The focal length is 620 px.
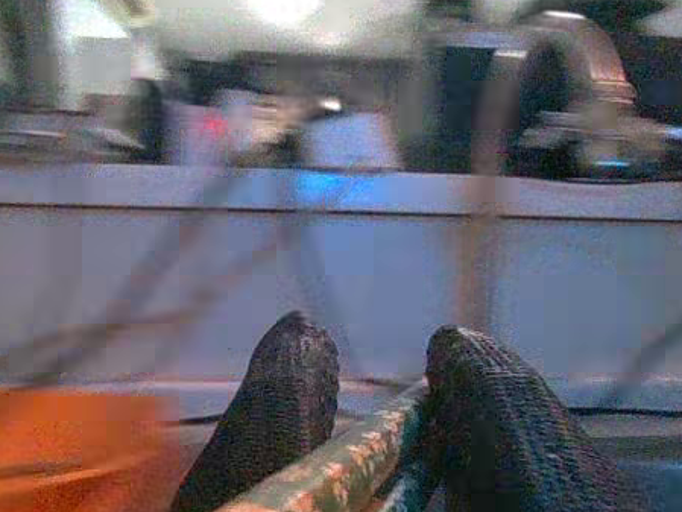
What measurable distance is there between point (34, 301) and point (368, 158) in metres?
0.311

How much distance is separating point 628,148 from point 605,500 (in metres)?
0.304

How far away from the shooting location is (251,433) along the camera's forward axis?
0.235 feet

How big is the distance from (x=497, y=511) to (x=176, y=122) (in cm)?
57.6

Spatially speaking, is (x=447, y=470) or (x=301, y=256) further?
(x=301, y=256)

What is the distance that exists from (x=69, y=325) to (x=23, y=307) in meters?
0.042

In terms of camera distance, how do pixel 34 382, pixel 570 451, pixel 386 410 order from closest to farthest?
pixel 570 451, pixel 386 410, pixel 34 382

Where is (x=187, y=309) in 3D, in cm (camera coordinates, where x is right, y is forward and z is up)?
(-13.3, 53.1, -4.7)

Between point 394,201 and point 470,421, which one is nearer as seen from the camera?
point 470,421

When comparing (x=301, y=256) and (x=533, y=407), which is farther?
(x=301, y=256)

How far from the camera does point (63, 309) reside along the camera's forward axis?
0.522 m

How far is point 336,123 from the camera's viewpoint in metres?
0.520

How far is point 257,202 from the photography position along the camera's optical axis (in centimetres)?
52.8

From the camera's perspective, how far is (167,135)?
0.591 m

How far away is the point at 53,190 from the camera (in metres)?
0.514

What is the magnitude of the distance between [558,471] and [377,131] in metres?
0.475

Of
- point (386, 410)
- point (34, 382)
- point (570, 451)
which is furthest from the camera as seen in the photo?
point (34, 382)

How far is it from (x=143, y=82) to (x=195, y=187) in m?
0.147

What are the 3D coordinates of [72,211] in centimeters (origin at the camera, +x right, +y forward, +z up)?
(-22.9, 52.2, 3.7)

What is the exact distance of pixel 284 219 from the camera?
1.757 feet

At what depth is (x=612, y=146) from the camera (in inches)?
12.81

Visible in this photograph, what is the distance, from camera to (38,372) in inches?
20.59

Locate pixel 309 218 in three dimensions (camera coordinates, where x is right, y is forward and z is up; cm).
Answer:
(-2.8, 53.7, 3.2)
